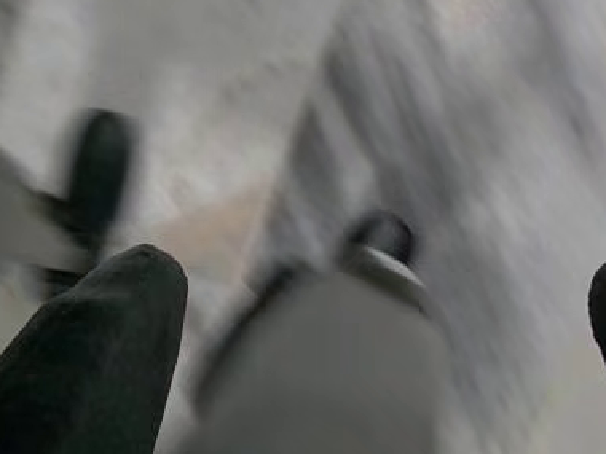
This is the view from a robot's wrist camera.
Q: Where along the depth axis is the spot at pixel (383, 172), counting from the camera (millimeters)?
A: about 615 millimeters
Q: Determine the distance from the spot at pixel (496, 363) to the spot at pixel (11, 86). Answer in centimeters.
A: about 54.4 centimeters
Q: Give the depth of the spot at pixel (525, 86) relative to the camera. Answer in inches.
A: about 23.4 inches
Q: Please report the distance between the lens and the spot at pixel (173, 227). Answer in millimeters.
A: about 640 millimeters
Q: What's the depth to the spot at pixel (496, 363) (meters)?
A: about 0.620 meters
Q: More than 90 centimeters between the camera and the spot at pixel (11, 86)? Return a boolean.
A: false
